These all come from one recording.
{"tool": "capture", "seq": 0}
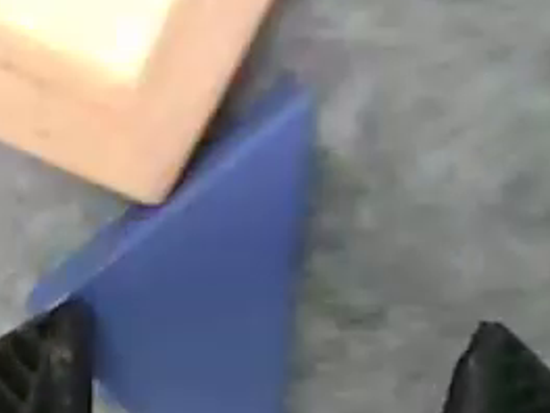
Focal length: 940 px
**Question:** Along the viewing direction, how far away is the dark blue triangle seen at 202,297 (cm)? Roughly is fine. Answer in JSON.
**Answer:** {"result_cm": 12}

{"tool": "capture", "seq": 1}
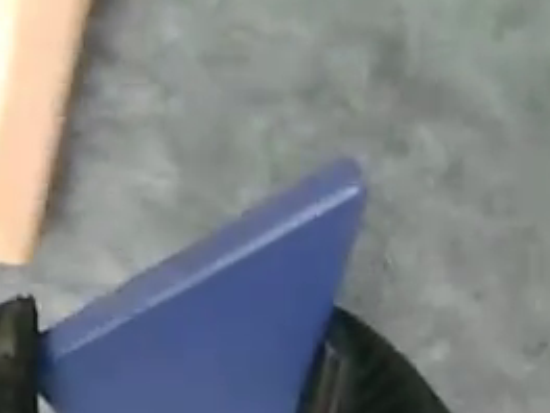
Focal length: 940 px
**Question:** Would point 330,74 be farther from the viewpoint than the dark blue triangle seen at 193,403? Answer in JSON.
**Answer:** {"result": true}

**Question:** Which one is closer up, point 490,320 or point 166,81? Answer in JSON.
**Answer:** {"result": "point 166,81"}

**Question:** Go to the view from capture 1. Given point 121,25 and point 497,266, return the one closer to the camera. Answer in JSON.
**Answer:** {"result": "point 121,25"}

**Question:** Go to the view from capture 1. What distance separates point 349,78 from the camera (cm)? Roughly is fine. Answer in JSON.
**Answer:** {"result_cm": 15}

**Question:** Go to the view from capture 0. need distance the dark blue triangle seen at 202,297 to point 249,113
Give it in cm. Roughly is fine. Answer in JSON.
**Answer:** {"result_cm": 2}

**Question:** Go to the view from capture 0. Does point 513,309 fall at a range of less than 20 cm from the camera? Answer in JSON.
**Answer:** {"result": true}

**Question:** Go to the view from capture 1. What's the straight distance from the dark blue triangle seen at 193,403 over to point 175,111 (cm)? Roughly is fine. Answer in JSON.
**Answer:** {"result_cm": 5}

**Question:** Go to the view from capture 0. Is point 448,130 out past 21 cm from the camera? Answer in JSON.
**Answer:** {"result": false}

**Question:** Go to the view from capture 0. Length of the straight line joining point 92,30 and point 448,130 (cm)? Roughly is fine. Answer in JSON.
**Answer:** {"result_cm": 5}

